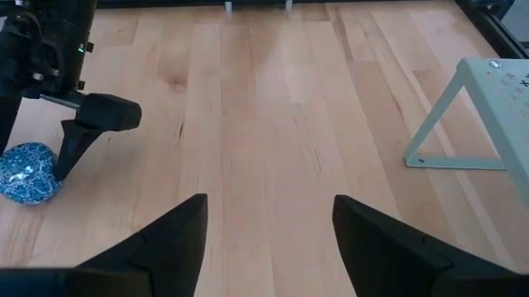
What direction, left or right, puts the gripper in line with the round blue patterned ball at (21, 175)?
For the round blue patterned ball at (21, 175), it's left.

gripper pushed 29 centimeters where it points... still short of the round blue patterned ball at (21, 175)?
no

